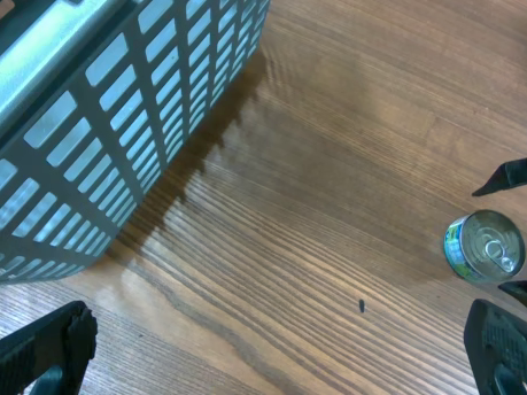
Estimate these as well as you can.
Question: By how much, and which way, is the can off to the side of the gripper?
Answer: It comes to 20.3 cm right.

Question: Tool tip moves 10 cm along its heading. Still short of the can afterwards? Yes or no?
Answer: Yes

